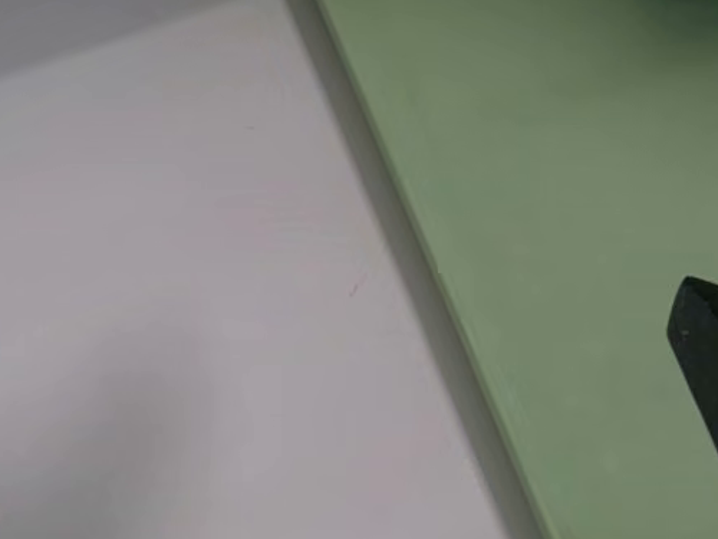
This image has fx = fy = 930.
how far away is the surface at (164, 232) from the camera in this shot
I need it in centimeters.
It's about 28.2 cm away.
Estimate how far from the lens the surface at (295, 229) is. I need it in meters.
Its depth is about 0.287 m.
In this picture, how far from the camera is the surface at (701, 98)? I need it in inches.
It's 12.3 in away.
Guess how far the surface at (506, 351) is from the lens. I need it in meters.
About 0.280 m.
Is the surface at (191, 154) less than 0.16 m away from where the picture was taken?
no
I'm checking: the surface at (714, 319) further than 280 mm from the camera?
no
